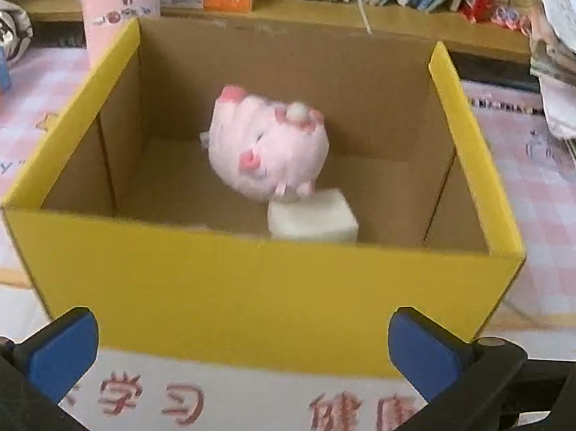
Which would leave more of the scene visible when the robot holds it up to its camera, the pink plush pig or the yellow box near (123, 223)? the pink plush pig
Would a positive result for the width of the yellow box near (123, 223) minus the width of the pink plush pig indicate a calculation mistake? no
